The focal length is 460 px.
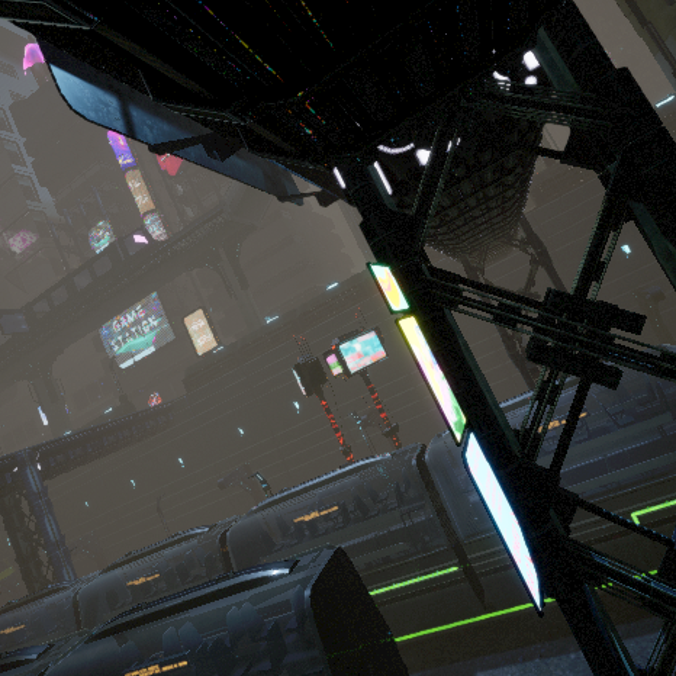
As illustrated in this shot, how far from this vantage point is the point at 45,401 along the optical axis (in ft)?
162

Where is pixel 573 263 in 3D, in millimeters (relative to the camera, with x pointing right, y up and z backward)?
(14726, 4750, -28555)

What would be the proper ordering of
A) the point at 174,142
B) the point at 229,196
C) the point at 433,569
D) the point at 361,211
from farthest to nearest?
the point at 229,196 → the point at 433,569 → the point at 174,142 → the point at 361,211

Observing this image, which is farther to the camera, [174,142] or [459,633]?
[459,633]

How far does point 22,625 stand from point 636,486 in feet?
83.4

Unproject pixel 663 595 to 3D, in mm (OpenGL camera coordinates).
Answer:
(3031, -2365, -4543)

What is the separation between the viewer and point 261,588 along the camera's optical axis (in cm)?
1842

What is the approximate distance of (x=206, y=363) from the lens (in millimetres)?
39091

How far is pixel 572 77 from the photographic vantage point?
452 centimetres

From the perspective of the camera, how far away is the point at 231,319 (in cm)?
4957

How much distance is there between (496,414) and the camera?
5222 millimetres

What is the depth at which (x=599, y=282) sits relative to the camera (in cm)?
529

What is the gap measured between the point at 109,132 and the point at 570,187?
169ft

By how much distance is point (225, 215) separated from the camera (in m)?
37.3

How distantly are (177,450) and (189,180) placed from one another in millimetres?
27274

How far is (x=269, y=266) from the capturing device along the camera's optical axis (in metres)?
47.4

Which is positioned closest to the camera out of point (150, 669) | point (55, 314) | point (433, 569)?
point (150, 669)

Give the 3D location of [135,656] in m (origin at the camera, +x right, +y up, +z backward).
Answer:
(-5.34, -8.34, -13.16)

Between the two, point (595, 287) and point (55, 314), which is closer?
point (595, 287)

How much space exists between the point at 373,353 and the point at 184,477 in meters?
26.2

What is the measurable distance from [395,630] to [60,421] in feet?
153

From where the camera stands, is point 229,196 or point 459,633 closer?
point 459,633

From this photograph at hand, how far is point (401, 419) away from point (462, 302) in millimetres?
29091
